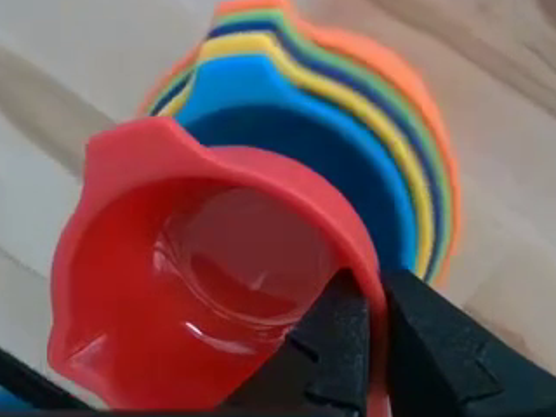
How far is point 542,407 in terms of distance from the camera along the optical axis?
5.6 cm

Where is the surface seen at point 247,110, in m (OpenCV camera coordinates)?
(-0.006, -0.021, 0.119)

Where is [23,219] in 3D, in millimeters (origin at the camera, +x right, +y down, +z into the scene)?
(-102, 4, 235)

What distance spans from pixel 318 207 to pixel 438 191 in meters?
0.041

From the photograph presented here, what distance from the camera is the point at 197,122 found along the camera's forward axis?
0.123 metres

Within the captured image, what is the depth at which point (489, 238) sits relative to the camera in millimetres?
185

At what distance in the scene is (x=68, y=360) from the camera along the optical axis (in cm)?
10.9

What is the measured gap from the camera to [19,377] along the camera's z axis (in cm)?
27.2

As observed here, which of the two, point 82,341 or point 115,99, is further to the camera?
point 115,99

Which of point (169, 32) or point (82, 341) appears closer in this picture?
point (82, 341)

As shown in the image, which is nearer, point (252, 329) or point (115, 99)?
point (252, 329)

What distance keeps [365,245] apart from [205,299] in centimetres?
4.2

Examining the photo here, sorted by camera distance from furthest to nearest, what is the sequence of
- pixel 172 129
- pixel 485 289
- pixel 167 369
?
pixel 485 289
pixel 167 369
pixel 172 129

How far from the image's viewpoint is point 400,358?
8.0 cm

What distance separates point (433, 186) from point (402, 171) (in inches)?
0.40

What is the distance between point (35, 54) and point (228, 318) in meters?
0.134

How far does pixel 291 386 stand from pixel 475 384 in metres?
0.020

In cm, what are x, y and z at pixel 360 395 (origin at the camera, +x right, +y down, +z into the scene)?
(0.9, 2.0, 6.1)

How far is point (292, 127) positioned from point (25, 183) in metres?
0.150

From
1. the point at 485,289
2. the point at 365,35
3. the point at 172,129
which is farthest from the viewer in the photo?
the point at 485,289

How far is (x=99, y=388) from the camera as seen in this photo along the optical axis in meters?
0.111

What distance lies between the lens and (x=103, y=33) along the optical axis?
19.4cm

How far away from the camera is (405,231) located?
0.396 ft
